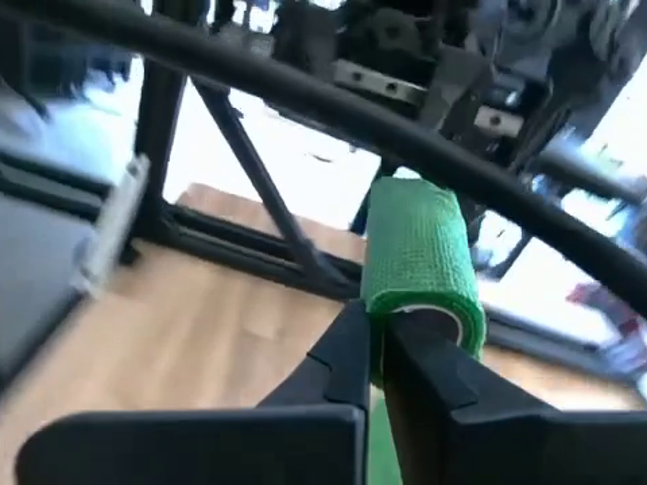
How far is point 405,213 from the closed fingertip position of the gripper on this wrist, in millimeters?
30

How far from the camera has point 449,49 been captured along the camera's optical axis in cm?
21.4

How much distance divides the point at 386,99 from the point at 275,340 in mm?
310

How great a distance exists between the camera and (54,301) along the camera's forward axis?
1.352 ft

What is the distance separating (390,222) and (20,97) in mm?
2865

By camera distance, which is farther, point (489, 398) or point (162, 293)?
point (162, 293)

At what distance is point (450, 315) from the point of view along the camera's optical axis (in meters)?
0.097

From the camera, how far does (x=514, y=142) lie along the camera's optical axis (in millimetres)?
242

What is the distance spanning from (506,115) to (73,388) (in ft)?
1.215

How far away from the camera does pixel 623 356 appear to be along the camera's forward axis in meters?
0.676

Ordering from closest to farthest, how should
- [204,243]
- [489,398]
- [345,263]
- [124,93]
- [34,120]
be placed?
[489,398] < [204,243] < [345,263] < [34,120] < [124,93]

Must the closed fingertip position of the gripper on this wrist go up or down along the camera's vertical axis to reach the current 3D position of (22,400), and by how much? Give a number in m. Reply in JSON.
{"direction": "down", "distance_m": 0.099}

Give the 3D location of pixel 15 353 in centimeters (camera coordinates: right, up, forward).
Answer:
(-24.9, -9.0, 35.7)

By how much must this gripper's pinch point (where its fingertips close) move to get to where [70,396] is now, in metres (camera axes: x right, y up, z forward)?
(-0.211, -0.102, 0.235)

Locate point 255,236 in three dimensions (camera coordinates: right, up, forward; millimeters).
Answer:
(-89, 8, 579)

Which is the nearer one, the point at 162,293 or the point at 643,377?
the point at 162,293

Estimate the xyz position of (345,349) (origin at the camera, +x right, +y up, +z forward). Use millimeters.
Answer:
(4, -19, 77)

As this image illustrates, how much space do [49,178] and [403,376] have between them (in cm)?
58.6

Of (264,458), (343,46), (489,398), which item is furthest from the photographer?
(343,46)

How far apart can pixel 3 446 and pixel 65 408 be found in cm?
4.3

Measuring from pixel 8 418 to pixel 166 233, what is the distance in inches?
9.97

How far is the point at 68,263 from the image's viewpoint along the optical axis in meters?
0.458

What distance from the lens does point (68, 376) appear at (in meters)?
0.356

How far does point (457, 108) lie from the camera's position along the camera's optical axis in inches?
8.82

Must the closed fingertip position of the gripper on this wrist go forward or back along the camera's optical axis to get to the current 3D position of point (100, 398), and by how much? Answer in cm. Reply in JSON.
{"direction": "forward", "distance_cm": 24.2}

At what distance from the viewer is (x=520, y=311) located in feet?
2.214

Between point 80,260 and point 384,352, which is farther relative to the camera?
point 80,260
